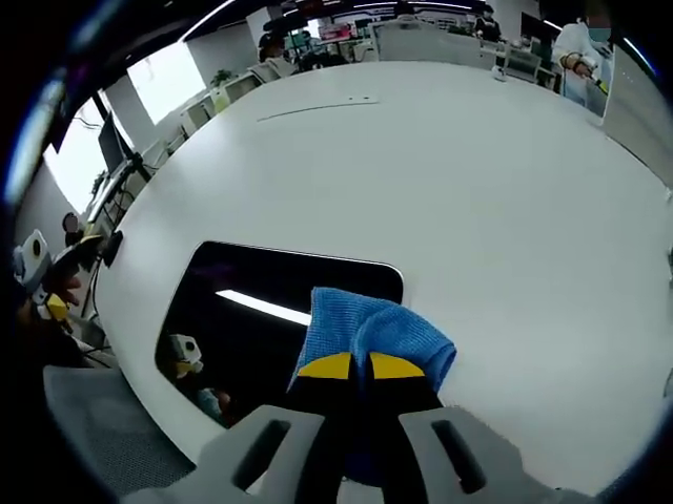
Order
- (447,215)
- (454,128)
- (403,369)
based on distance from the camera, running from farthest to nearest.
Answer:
1. (454,128)
2. (447,215)
3. (403,369)

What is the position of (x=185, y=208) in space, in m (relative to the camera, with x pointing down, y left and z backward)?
(-0.078, 0.268, -0.287)

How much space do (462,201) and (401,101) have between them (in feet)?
0.95

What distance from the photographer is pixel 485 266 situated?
0.15m

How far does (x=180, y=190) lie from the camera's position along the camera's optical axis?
33.8 cm

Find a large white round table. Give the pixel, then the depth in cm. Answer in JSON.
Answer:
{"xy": [442, 179], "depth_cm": 20.5}

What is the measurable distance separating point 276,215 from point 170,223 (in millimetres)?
229

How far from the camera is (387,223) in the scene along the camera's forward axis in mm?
186

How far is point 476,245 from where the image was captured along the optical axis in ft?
0.52

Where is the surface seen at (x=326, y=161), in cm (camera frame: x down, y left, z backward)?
(-11.8, 2.7, -25.6)

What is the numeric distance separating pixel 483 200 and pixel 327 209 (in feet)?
0.50

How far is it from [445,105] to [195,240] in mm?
465

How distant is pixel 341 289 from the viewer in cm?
15.7

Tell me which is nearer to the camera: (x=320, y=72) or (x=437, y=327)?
(x=437, y=327)

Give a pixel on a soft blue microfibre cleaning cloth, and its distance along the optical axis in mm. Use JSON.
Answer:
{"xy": [380, 327], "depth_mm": 112}

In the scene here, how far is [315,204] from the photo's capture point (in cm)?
21.6

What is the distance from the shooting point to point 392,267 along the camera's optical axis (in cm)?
15.7

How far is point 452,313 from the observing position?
13.5 centimetres

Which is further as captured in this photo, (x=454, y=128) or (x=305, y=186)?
(x=454, y=128)
